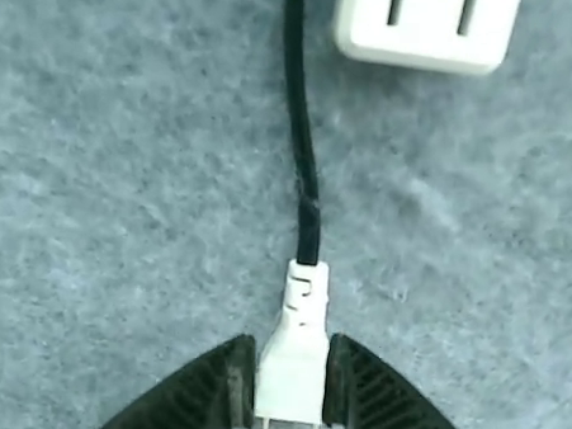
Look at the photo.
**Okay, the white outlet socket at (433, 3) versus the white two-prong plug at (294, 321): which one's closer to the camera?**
the white outlet socket

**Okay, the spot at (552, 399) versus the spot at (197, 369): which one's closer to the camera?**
the spot at (197, 369)

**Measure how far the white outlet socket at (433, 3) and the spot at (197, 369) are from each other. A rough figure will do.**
8 cm

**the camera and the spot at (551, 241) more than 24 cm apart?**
no

